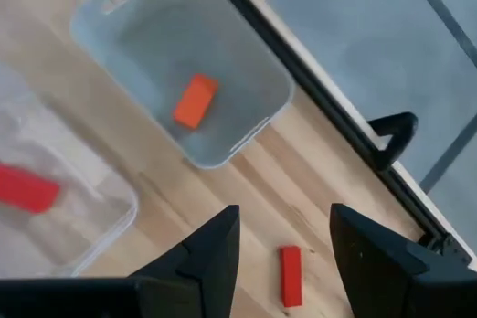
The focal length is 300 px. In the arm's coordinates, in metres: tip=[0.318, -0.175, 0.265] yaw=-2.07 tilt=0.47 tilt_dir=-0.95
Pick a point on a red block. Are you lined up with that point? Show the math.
Red block: at (5, 183)
Spot straight below the gripper: (222, 192)
Error right in the picture ≈ -0.217 m
Error up in the picture ≈ 0.009 m
Picture right, in the arm's axes = (cos(yaw), sin(yaw)) = (cos(-2.07), sin(-2.07)) = (-0.479, -0.878)
Picture up, in the arm's axes = (-sin(yaw), cos(yaw)) = (0.878, -0.479)
Move = error right · picture right + error up · picture up = -0.217 · (-0.479, -0.878) + 0.009 · (0.878, -0.479) = (0.112, 0.186) m
New position = tip + move = (0.318, -0.175) + (0.112, 0.186) = (0.430, 0.011) m
Length of the move = √(0.112² + 0.186²) = 0.217 m
Lined up (within 0.02 m)? 0.217 ≥ 0.02, so no
